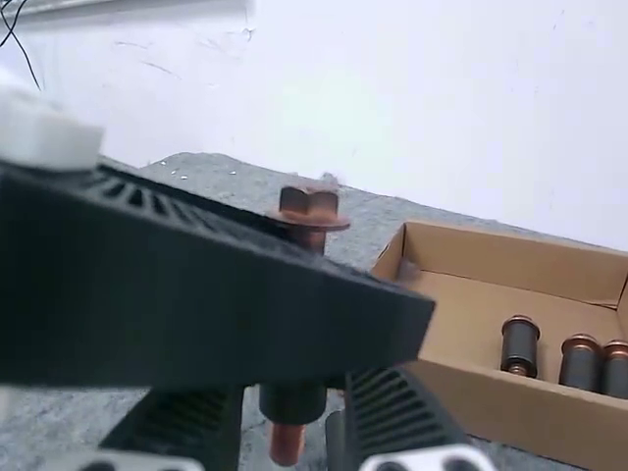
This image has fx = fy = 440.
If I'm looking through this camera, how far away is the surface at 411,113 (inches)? Around 18.6 inches.
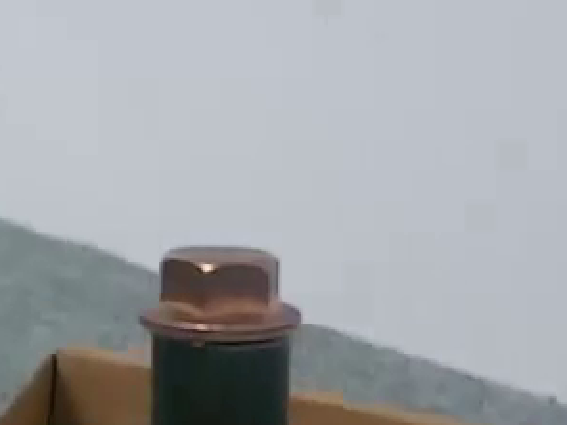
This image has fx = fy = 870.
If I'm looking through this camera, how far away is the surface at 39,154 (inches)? Around 17.8 inches.
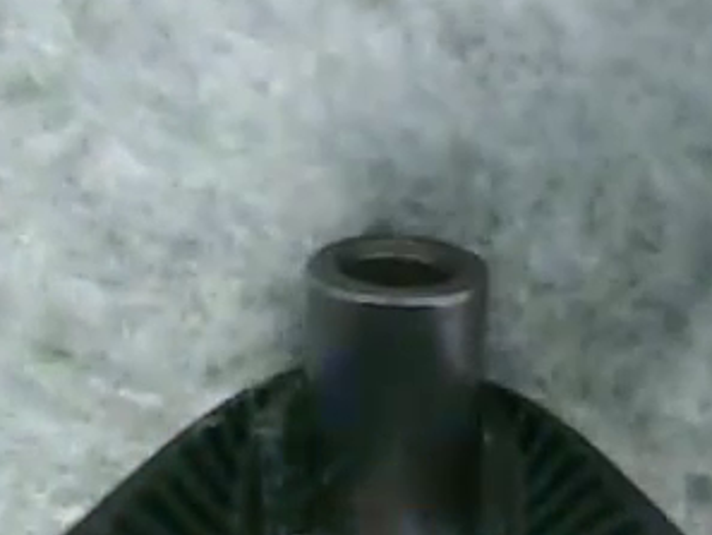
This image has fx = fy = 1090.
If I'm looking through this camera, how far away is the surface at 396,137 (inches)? Around 4.4 inches.
